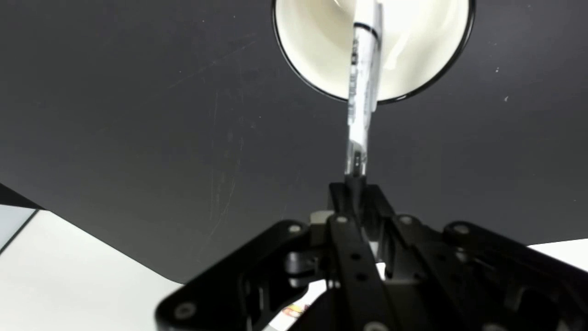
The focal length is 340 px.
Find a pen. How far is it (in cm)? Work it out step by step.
Location: (361, 87)
Opposite edges: (348, 87), (378, 89)
Apparent size = √((378 - 348)² + (89 - 87)²) = 30 px
Actual size ≈ 1.3 cm
Distance from the camera = focal length × actual size / apparent size = 340 × 1.3 / 30 = 14.7 cm
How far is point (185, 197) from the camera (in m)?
0.516
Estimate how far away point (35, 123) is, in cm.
45.8
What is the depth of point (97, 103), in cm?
39.6
